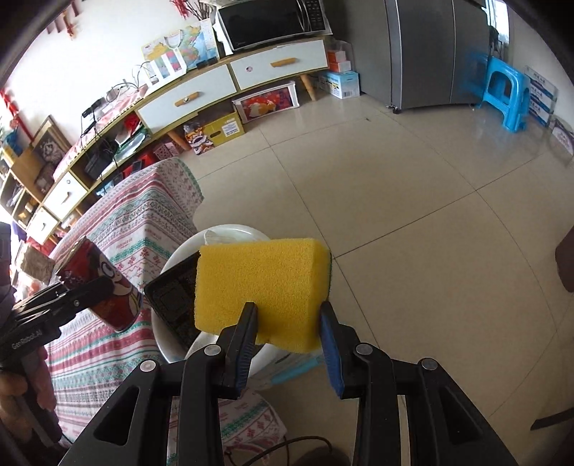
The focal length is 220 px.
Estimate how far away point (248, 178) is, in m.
0.786
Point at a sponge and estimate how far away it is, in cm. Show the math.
Position in the image: (286, 275)
Edges: (258, 343), (266, 241)
Apparent size = √((266 - 258)² + (343 - 241)²) = 102 px
True size ≈ 5.8 cm
Depth = focal length · true size / apparent size = 220 · 5.8 / 102 = 12.5 cm
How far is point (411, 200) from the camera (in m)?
0.589
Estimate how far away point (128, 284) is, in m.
0.163
